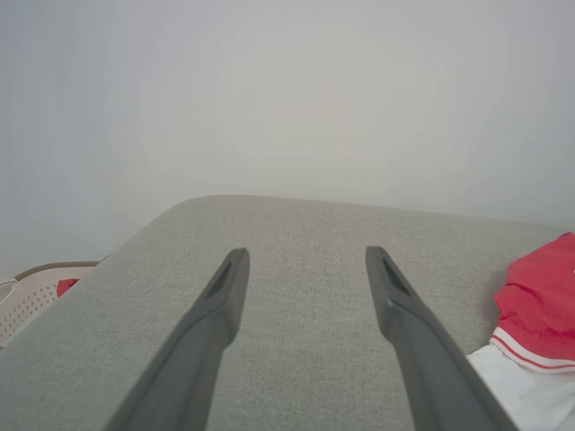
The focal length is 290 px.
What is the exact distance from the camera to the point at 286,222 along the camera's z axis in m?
0.41

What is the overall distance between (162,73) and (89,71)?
14.5cm

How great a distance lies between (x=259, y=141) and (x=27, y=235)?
2.009 ft

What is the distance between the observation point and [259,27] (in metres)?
0.51

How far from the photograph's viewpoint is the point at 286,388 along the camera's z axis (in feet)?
0.71

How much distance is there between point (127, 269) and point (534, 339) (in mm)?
400

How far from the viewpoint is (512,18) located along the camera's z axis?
44.5 centimetres

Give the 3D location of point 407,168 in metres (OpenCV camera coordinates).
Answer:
(0.258, -0.101, 0.610)

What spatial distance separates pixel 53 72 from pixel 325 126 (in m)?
0.55

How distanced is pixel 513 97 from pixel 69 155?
3.063 ft

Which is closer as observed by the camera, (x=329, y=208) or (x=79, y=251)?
(x=329, y=208)

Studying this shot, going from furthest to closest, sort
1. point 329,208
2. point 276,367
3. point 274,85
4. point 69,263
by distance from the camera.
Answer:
point 69,263 → point 274,85 → point 329,208 → point 276,367

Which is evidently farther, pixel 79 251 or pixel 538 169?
pixel 79 251

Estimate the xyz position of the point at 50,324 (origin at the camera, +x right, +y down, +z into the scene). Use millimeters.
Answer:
(-224, 104, 290)

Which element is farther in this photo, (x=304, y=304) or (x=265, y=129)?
(x=265, y=129)

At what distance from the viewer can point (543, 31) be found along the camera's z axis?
1.466 ft

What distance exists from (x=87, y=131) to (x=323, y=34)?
527mm

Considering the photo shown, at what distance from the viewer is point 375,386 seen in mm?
211

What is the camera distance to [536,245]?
0.33 meters

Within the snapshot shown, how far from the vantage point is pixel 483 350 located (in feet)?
0.73

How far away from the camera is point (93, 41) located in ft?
1.80

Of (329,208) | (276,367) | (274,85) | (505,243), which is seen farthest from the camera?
(274,85)

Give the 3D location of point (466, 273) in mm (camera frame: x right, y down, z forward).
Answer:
(189, 62, 296)
